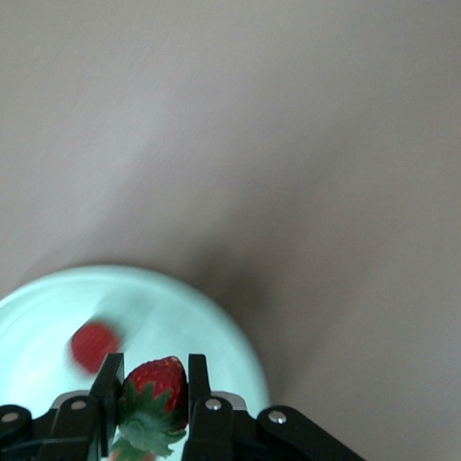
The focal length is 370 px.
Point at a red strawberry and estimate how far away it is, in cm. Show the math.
Location: (94, 340)
Edge pixels: (76, 361), (111, 327)
Apparent size = sqrt((111 - 76)^2 + (361 - 327)^2) = 49 px
True size: about 2.7 cm
Distance from the camera = focal length * true size / apparent size = 370 * 2.7 / 49 = 20.4 cm
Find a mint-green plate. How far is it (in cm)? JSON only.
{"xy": [12, 359], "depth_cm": 23.6}
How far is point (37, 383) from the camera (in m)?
0.241
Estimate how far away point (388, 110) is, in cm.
23.6
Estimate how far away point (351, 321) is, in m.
0.249
